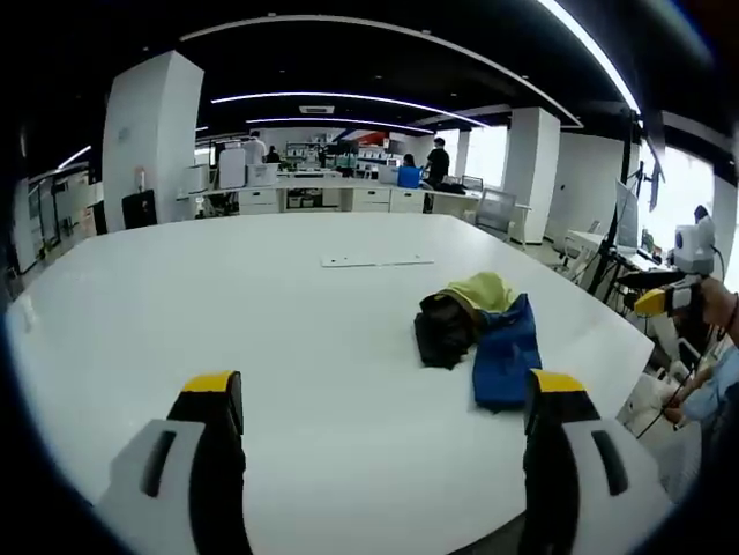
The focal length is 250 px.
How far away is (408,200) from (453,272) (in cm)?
211.1

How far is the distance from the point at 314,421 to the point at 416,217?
106.3cm

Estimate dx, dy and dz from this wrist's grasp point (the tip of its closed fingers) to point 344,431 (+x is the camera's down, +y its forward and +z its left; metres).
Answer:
(0.116, 0.089, 0.035)

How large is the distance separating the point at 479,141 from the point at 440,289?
20.402ft

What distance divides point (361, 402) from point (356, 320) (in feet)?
0.528

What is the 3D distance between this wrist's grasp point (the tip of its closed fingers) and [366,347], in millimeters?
224

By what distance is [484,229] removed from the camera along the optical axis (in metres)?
2.706

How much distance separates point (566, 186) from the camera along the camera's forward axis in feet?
12.269

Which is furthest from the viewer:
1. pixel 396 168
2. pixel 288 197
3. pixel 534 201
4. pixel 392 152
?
pixel 392 152

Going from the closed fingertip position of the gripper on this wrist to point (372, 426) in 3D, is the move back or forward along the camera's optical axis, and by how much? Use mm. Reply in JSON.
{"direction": "forward", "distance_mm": 99}

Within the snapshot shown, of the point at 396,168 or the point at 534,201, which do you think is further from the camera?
the point at 534,201

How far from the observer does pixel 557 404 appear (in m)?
0.066

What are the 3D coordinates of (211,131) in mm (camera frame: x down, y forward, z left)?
(-3754, 4512, 4494)

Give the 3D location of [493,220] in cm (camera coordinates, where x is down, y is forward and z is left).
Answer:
(-63.0, 269.0, -136.9)

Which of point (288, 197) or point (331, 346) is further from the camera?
point (288, 197)

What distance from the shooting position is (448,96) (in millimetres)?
3952

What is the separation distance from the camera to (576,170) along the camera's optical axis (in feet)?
11.225

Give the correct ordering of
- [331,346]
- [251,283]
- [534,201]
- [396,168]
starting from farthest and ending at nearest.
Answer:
[534,201] > [396,168] > [251,283] > [331,346]

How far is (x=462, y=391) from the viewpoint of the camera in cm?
27.2

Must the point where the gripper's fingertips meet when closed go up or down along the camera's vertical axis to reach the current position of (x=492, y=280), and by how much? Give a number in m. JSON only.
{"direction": "up", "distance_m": 0.036}

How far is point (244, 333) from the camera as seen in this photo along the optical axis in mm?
330

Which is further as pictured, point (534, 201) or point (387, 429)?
point (534, 201)

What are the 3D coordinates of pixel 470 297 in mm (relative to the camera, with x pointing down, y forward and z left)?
(42, 386, -150)

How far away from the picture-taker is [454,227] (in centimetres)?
108.2

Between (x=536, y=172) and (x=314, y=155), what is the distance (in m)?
5.366

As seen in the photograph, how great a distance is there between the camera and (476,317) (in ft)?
1.151

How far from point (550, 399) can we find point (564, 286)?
2.380 ft
